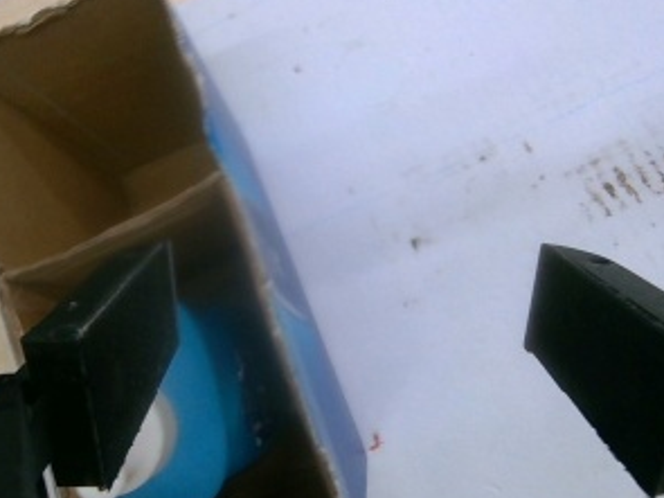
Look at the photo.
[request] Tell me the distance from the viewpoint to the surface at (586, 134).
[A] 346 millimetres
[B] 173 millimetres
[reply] A
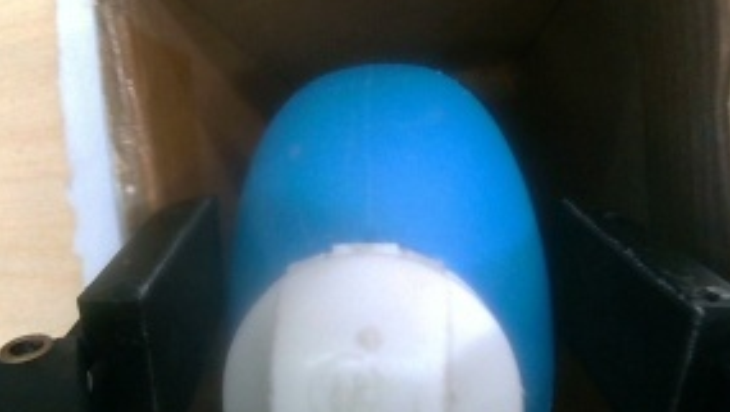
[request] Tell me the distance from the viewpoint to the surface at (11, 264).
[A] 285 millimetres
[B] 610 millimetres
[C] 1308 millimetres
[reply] A
